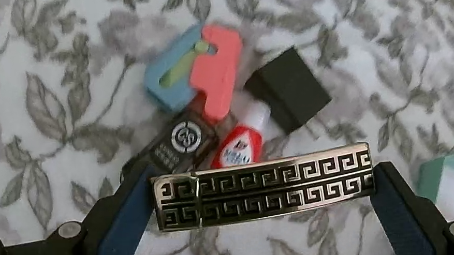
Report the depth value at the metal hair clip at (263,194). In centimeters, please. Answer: 10.3
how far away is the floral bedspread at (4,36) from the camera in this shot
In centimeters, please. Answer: 19.0
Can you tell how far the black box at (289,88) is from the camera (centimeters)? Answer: 21.5
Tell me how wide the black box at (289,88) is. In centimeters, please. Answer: 4.0
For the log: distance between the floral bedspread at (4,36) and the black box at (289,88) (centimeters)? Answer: 22.8
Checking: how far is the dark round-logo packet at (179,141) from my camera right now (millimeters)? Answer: 179
